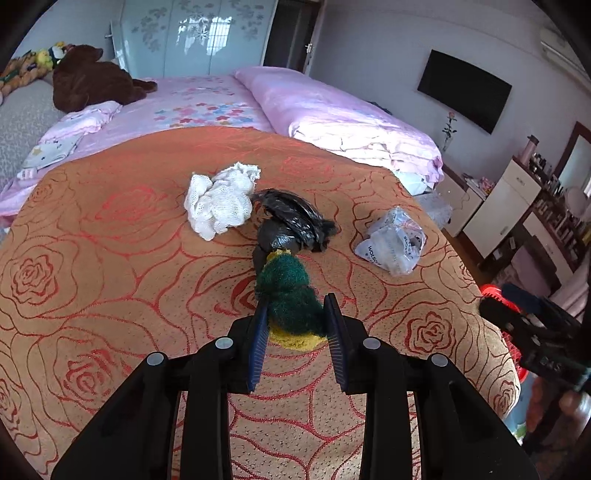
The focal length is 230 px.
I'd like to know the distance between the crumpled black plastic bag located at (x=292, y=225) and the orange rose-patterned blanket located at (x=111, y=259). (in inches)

6.0 in.

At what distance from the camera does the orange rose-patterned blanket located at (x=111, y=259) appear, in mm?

141 mm.

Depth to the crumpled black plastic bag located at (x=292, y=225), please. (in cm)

15.7 cm.

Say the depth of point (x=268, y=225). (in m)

0.159 m.

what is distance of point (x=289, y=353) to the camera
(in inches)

5.4 in.

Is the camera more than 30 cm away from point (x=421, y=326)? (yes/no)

No.

